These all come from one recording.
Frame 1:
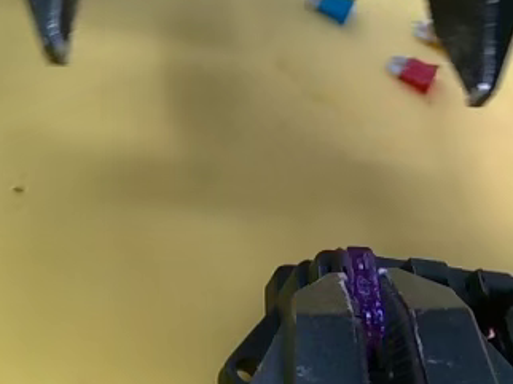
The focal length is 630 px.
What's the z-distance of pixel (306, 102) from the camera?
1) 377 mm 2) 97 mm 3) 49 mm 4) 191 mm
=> 4
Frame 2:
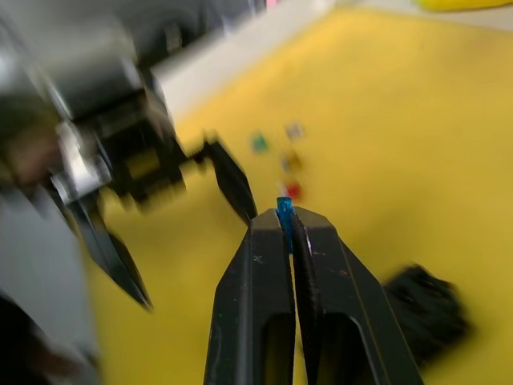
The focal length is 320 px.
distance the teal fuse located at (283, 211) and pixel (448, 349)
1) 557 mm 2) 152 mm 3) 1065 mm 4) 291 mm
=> 2
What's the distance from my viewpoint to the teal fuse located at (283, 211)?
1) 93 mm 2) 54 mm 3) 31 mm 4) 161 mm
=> 1
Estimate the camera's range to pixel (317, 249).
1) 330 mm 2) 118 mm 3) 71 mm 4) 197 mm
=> 3
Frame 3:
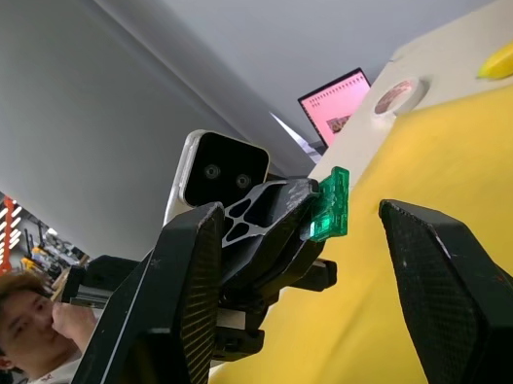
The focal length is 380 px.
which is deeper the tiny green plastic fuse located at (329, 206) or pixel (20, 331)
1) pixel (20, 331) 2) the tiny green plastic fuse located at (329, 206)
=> 1
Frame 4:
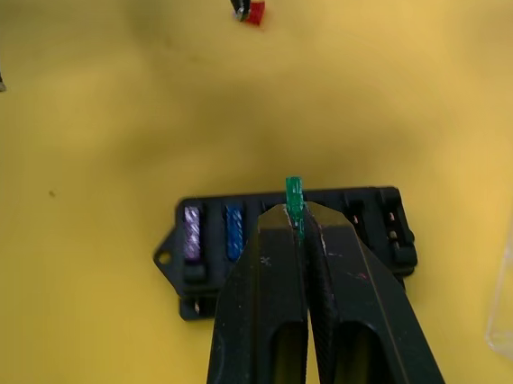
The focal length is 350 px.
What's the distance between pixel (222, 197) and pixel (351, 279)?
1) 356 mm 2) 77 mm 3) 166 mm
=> 2
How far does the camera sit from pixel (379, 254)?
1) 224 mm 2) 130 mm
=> 2
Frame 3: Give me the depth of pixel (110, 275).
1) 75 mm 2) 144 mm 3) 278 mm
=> 2
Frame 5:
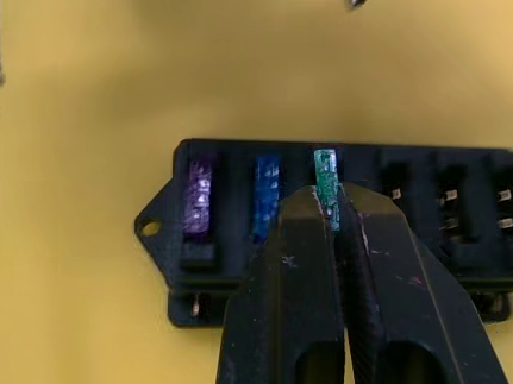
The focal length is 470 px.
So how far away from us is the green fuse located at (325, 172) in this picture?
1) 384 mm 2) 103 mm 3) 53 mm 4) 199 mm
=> 2
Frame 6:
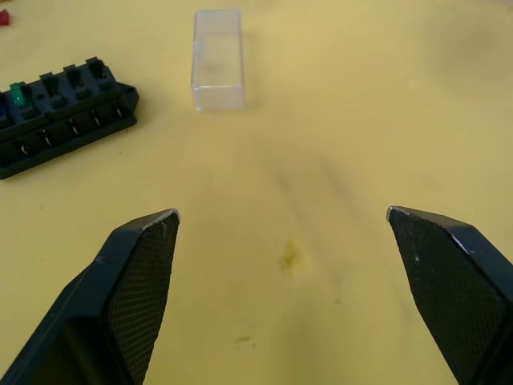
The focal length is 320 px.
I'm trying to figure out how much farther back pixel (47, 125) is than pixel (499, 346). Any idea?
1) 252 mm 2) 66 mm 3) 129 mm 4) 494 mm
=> 3
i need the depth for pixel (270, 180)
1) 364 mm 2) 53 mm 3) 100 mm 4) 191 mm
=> 4
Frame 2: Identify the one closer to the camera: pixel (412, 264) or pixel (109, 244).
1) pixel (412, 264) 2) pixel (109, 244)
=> 2
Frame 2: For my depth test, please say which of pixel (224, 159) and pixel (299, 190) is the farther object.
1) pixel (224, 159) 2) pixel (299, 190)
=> 2
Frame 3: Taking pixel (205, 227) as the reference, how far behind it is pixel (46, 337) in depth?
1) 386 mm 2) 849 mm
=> 2
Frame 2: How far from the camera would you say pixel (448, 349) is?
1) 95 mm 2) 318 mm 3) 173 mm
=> 3
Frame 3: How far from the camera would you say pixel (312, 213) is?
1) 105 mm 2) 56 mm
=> 1
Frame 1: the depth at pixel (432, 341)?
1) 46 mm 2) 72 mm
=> 2
